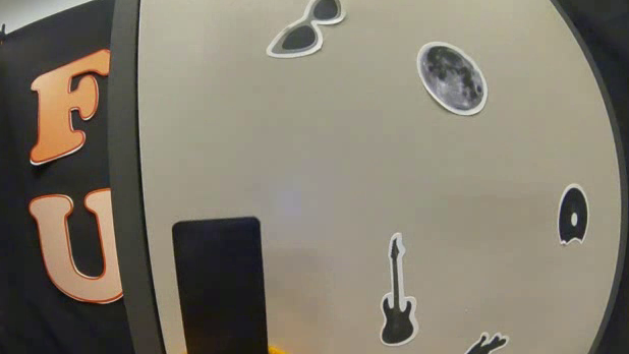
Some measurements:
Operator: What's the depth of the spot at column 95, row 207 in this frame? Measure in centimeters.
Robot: 64.0 centimeters
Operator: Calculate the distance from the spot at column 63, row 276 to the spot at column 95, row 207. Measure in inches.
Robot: 9.2 inches
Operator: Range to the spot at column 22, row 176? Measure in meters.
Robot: 0.629 meters
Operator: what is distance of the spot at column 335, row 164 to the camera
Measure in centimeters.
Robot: 15.5 centimeters
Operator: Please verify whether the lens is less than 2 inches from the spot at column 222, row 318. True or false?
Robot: false
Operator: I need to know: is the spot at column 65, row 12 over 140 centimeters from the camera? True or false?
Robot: false
